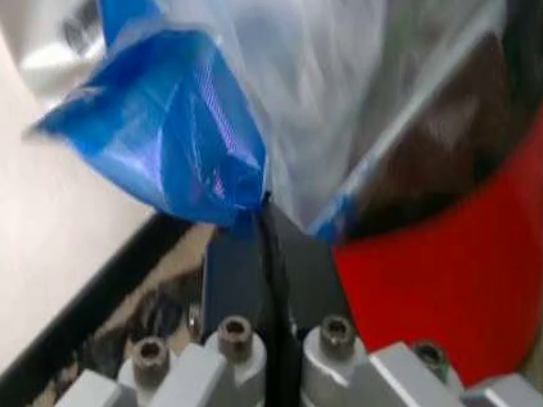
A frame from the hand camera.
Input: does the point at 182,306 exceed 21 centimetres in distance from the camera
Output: Yes
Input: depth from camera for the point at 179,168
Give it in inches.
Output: 4.6 inches
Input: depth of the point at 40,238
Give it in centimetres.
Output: 44.4 centimetres
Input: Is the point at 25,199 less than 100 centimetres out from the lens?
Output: Yes
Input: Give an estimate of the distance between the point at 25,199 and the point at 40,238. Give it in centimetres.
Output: 3.8 centimetres
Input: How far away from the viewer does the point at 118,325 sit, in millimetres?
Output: 497 millimetres
